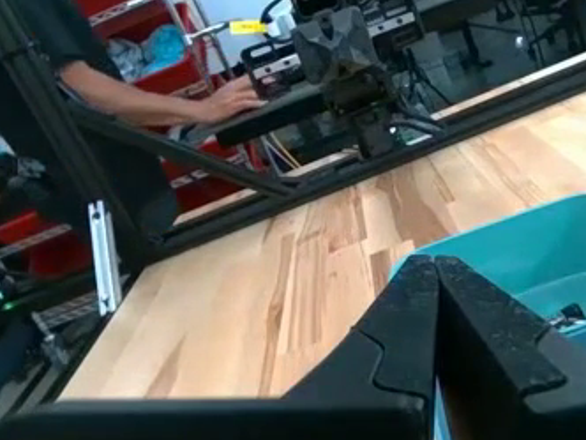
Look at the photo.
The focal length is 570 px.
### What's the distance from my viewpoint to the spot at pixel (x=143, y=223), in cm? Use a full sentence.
Seen from the camera, the spot at pixel (x=143, y=223) lies at a depth of 83.7 cm.

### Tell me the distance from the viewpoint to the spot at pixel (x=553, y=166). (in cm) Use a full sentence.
From the lens, the spot at pixel (x=553, y=166) is about 54.6 cm away.

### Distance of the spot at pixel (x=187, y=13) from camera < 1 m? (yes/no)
No

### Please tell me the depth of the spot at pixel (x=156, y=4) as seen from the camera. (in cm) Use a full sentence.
The camera is separated from the spot at pixel (x=156, y=4) by 244.8 cm.

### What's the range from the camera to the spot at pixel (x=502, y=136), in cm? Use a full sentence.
The range from the camera to the spot at pixel (x=502, y=136) is 68.4 cm.

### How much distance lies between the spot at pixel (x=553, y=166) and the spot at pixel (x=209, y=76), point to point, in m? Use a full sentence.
The 3D distance between the spot at pixel (x=553, y=166) and the spot at pixel (x=209, y=76) comes to 2.144 m.

